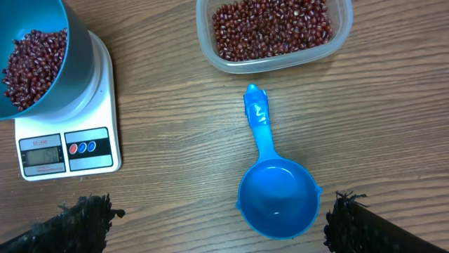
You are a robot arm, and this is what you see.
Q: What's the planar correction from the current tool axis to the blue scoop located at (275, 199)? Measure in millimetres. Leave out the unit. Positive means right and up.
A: +64, -128
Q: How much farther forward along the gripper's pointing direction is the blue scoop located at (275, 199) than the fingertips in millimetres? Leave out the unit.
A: 146
